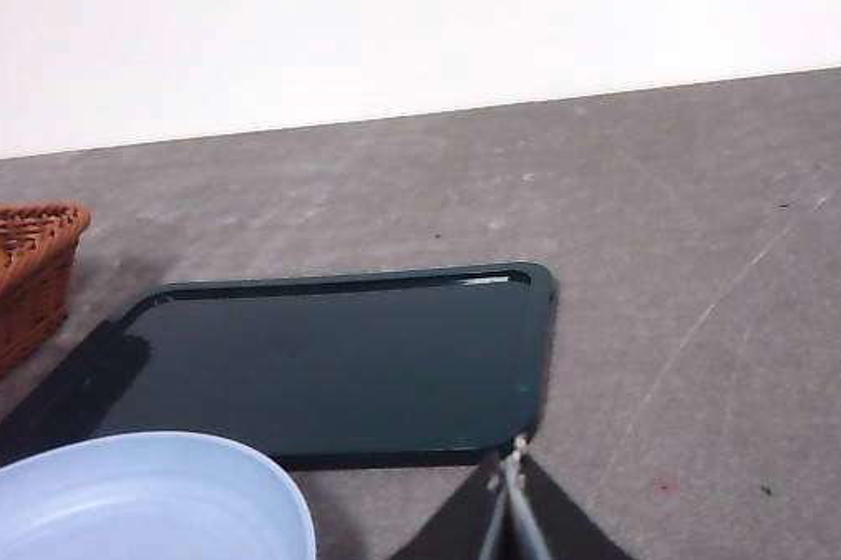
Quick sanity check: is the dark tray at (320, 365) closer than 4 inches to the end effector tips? No
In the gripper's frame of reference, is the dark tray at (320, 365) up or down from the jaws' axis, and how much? 3.4 inches down
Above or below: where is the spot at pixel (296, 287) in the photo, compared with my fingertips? Above
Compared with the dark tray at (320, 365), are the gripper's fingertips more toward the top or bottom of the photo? Bottom
